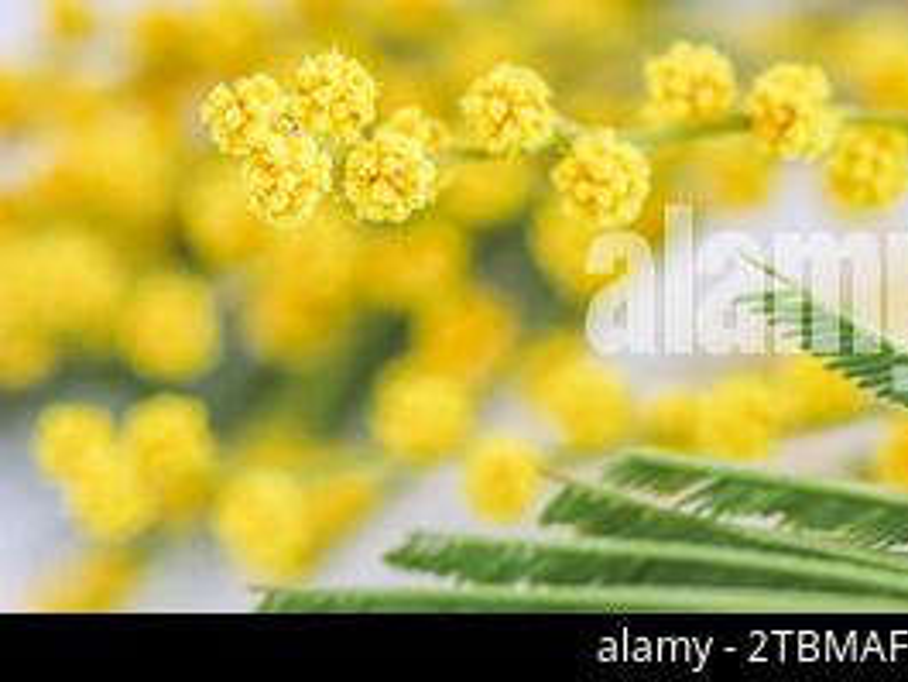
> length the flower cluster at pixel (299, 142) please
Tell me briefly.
At its longest, the flower cluster at pixel (299, 142) measures roughly 1.9 centimeters.
